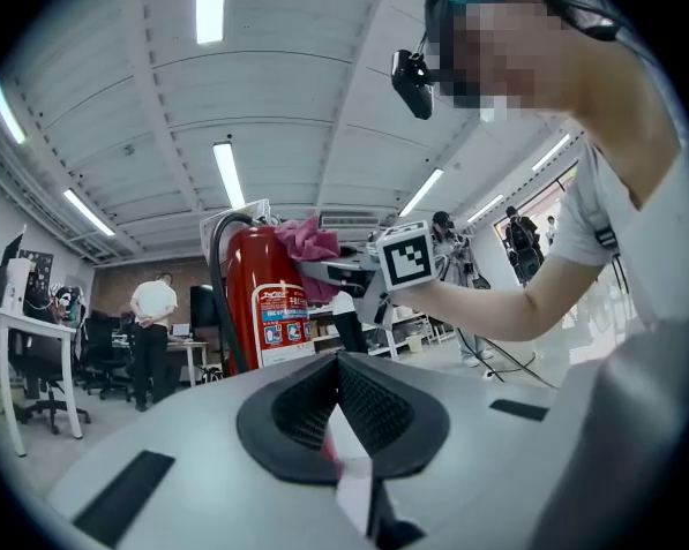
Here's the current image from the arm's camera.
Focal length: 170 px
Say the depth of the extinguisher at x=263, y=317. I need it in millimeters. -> I'd say 208 mm.
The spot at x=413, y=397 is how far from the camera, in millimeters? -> I'd estimate 80 mm.
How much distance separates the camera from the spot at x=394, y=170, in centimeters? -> Depth: 264.5 cm.
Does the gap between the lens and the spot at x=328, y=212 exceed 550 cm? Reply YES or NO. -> NO
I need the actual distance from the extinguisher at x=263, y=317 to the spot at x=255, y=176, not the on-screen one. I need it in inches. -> It comes to 108.7 in.
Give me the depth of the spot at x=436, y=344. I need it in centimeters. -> 293.8 cm from the camera.
